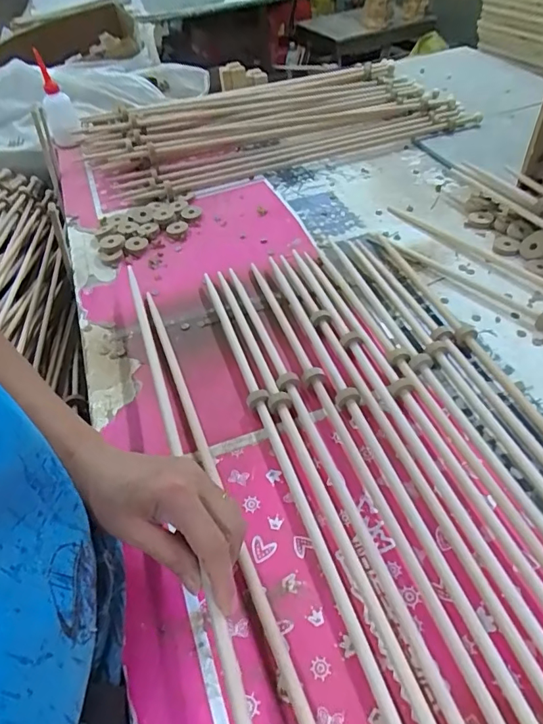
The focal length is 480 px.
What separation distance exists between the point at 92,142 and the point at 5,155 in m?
0.232

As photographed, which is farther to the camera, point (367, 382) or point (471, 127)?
point (471, 127)

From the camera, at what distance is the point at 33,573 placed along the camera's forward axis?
0.258 metres

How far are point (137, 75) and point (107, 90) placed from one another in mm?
87

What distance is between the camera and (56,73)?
1.186m

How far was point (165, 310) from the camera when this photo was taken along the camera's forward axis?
0.637m

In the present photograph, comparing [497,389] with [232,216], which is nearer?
[497,389]

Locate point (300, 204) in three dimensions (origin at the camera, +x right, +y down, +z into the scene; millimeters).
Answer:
(49, -266, 808)

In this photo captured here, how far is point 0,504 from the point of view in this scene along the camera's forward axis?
0.240m

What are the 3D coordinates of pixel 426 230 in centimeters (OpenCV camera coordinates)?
(23.1, -19.5, 71.2)

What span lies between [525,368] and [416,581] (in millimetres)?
270

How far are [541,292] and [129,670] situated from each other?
0.594 metres

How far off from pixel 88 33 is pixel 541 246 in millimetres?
1254

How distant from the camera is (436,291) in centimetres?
61.2

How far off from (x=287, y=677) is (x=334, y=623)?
50 mm

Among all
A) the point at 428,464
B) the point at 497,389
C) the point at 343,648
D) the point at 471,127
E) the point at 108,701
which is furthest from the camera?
the point at 471,127

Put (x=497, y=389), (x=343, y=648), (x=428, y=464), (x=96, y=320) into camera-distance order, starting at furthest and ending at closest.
(x=96, y=320)
(x=497, y=389)
(x=428, y=464)
(x=343, y=648)

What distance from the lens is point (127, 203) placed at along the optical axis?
84.2 centimetres

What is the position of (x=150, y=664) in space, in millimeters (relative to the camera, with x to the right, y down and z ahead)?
(-89, 223, 352)

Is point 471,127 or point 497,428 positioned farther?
point 471,127

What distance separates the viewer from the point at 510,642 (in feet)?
1.125

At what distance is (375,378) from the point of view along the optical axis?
512 millimetres

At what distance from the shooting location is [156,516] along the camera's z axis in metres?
0.329
